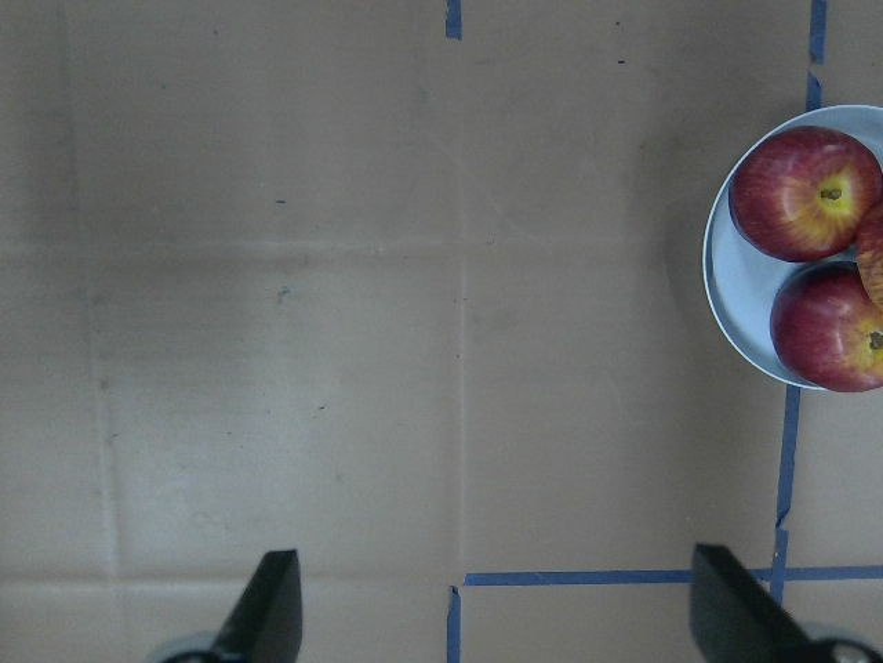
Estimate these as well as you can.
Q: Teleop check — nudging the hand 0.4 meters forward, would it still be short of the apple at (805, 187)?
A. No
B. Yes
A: A
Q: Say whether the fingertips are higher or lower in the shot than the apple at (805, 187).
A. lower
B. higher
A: A
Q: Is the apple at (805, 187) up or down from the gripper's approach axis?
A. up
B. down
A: A
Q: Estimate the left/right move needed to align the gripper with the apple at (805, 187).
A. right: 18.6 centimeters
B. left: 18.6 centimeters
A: A
